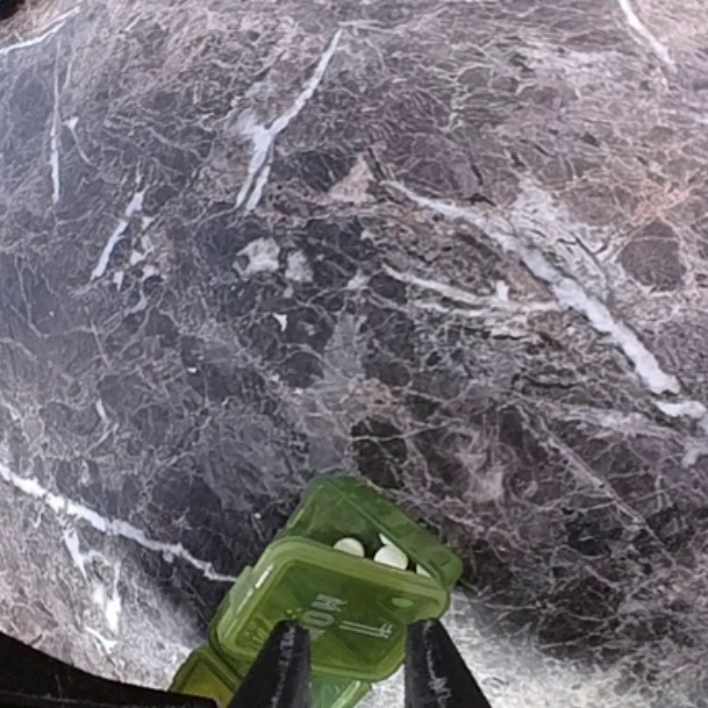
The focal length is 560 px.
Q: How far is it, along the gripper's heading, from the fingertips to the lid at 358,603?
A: 1.4 cm
